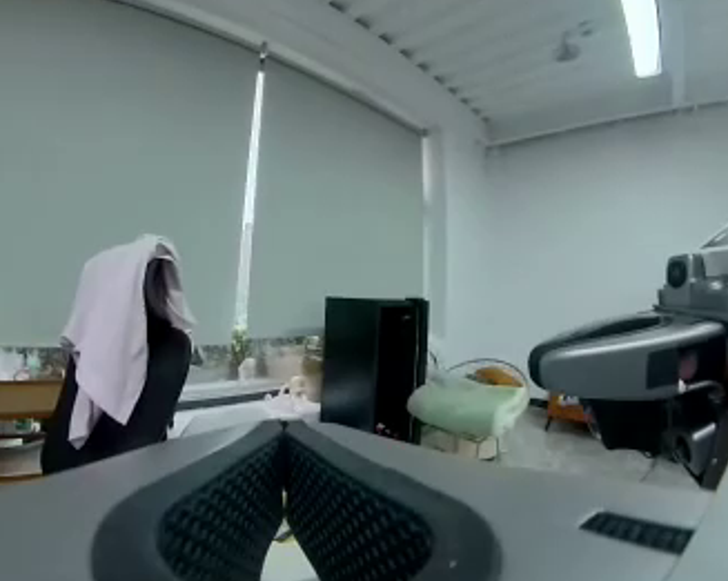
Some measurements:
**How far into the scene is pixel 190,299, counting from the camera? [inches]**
61.4 in

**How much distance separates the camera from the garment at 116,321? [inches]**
20.4 in

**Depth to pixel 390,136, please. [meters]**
2.687 m

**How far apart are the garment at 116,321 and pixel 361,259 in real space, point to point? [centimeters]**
204.3 cm

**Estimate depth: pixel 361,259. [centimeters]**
249.1 cm

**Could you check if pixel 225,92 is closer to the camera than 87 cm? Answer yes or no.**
no

